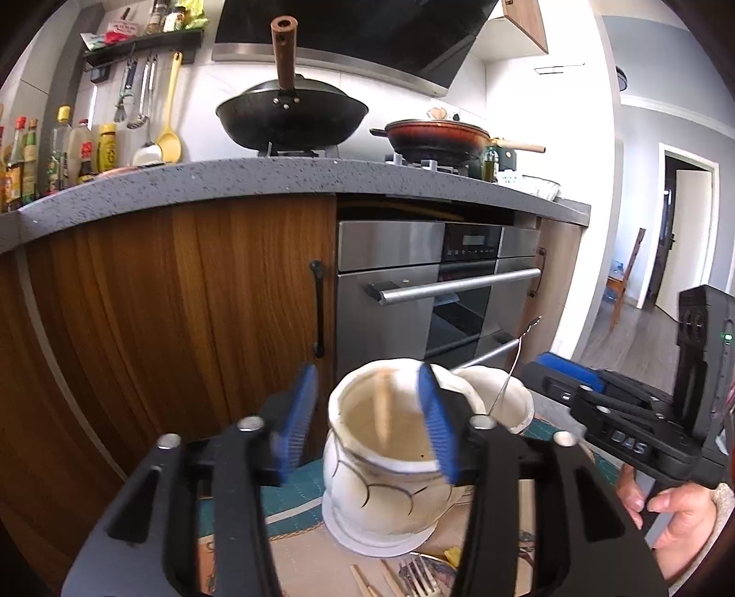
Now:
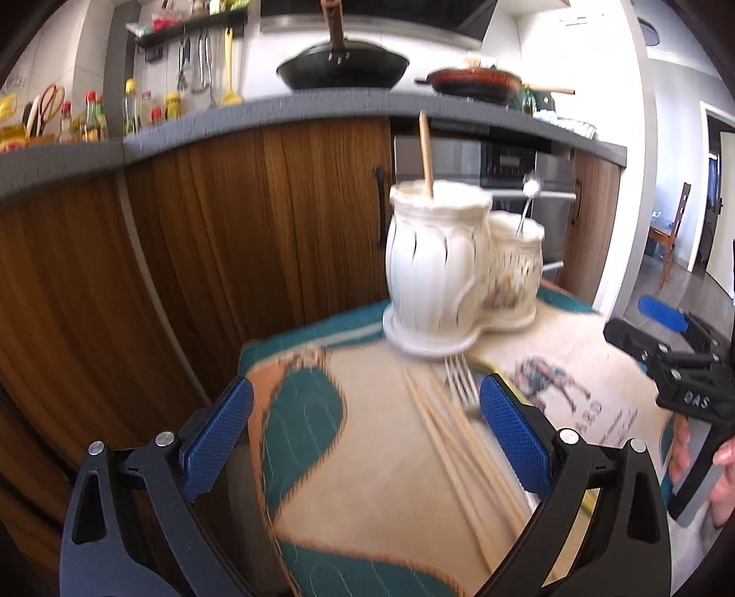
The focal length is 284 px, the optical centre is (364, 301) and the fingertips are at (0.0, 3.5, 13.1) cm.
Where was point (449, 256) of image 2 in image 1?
[414, 509]
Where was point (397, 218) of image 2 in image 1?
[339, 454]
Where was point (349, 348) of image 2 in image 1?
[285, 536]
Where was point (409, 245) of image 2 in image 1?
[358, 495]
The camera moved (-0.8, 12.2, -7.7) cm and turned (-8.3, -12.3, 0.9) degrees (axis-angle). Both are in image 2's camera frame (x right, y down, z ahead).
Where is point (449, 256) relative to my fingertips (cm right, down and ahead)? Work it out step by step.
Match in image 1: (414, 509)
Lens distortion: too large to triangulate
Depth ≈ 19.9 cm
Right of the camera ≈ 6.3 cm
Down from the camera ≈ -3.3 cm
Offset = (right, down, depth) − fingertips = (6.3, -3.3, 19.9) − (0.0, 3.5, 13.1) = (6.3, -6.8, 6.8) cm
Between the fingers? no
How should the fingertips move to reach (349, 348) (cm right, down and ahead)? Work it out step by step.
Match in image 1: (285, 536)
Lens distortion: too large to triangulate
Depth ≈ 28.2 cm
Right of the camera ≈ -1.4 cm
Down from the camera ≈ 4.8 cm
Offset = (right, down, depth) − fingertips = (-1.4, 4.8, 28.2) − (0.0, 3.5, 13.1) = (-1.4, 1.3, 15.1) cm
Between the fingers? no
